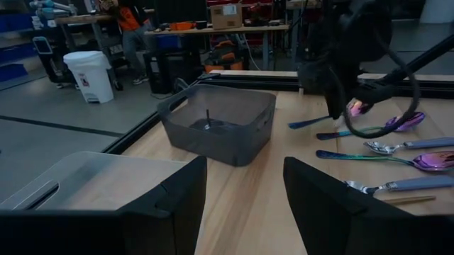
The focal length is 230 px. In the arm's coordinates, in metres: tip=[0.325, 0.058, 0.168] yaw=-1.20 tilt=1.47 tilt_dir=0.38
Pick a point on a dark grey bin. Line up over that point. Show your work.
Dark grey bin: pixel (220, 121)
Where the gripper would land: below the image
Error right in the image ≈ -0.038 m
Error up in the image ≈ 0.393 m
Image right, in the arm's axes = (cos(yaw), sin(yaw)) = (cos(-1.20), sin(-1.20)) = (0.362, -0.932)
Image up, in the arm's axes = (-sin(yaw), cos(yaw)) = (0.932, 0.362)
Move = error right * image right + error up * image up = -0.038 * (0.362, -0.932) + 0.393 * (0.932, 0.362) = (0.353, 0.178) m
New position = tip + move = (0.325, 0.058) + (0.353, 0.178) = (0.678, 0.236) m
Length of the move = sqrt(0.353^2 + 0.178^2) = 0.395 m
Lined up to begin with (within 0.02 m)? 0.395 >= 0.02, so no
